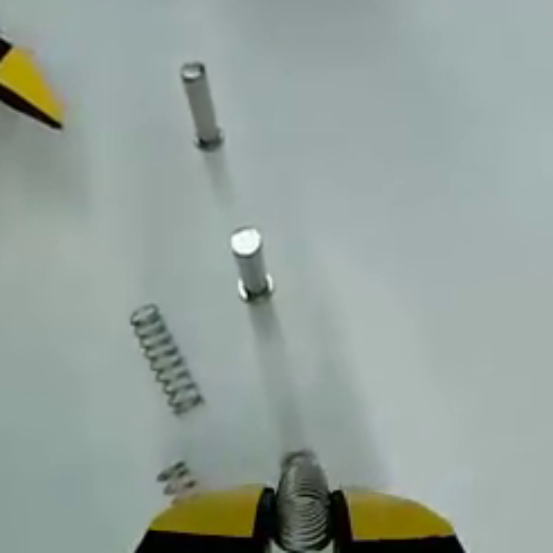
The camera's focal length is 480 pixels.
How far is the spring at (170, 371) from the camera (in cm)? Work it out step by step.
Actual span ≈ 5.4 cm
Edges: (139, 308), (190, 410)
Apparent span = √((190 − 139)² + (410 − 308)²) = 114 px
Distance = focal length × actual span ÷ apparent span = 480 × 5.4 ÷ 114 = 22.7 cm
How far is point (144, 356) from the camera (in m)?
0.22
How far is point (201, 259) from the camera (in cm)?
23.6
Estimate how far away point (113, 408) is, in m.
0.21
